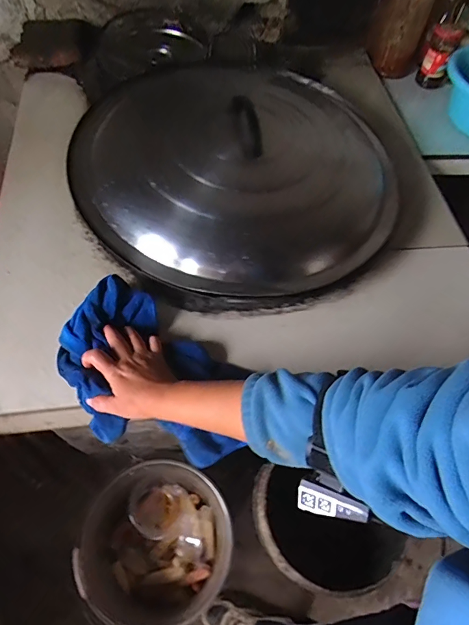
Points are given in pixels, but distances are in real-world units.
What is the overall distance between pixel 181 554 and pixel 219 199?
825mm

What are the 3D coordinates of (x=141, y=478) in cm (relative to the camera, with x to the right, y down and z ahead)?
(-23.2, 41.2, 102.8)

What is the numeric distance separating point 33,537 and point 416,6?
156.7 cm

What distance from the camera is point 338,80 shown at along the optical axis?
3.543 ft

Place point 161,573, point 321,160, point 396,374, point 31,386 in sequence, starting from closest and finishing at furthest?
point 396,374 < point 31,386 < point 321,160 < point 161,573

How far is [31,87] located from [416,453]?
102.2 centimetres

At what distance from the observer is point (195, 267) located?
63.0 cm

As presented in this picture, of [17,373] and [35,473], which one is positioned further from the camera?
[35,473]

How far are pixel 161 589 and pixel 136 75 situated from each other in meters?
1.183

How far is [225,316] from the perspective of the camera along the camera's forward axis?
0.634m

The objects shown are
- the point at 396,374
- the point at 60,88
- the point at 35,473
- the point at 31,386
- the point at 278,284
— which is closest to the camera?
the point at 396,374

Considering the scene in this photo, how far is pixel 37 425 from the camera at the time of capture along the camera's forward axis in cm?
59.5

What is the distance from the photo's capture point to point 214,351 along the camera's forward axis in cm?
59.9

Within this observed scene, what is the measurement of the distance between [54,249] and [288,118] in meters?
0.463

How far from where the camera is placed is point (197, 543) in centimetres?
97.3

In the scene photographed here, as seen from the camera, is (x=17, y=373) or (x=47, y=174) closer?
(x=17, y=373)

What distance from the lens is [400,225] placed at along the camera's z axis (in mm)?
734

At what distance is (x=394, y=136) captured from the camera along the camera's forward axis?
0.888 metres

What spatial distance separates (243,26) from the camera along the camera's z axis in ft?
3.431

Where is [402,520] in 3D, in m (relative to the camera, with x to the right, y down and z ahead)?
(0.118, 0.147, 0.291)

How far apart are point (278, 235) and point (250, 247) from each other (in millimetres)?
63

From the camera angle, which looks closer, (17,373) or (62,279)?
(17,373)

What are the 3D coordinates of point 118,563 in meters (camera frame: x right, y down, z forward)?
(-0.285, 0.617, 1.017)
